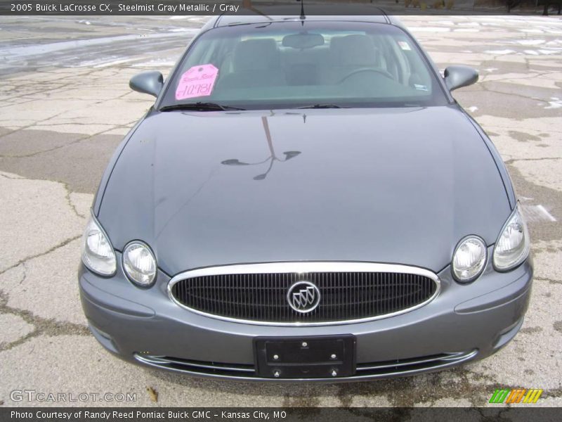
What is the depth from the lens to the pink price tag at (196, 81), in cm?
319.9
